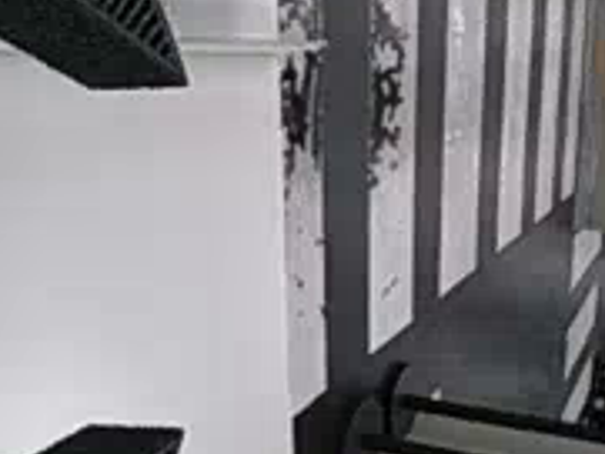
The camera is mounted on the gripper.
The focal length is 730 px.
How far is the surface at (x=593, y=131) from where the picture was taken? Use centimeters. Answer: Around 639 centimeters.
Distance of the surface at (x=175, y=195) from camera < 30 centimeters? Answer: Nope
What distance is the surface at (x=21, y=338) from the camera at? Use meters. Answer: The depth is 0.43 meters.
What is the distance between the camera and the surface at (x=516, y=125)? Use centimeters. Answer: Its depth is about 414 centimeters.
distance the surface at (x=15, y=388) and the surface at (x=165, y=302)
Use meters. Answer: Best guess: 0.12 meters.
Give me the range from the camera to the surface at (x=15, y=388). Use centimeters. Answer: I'd say 43 centimeters.
